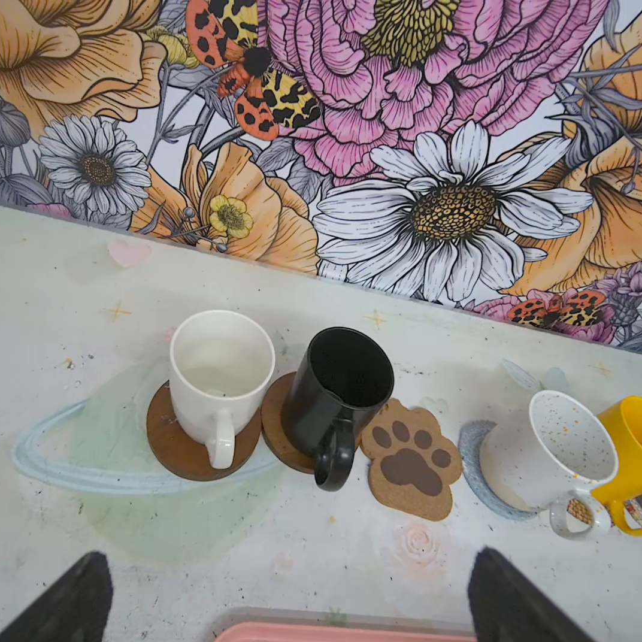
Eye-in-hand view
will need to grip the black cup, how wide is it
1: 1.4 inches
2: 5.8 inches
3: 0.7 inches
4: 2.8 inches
4
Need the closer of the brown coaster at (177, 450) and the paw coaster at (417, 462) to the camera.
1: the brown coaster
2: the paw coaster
1
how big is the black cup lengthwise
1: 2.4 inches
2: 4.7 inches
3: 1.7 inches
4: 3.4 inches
2
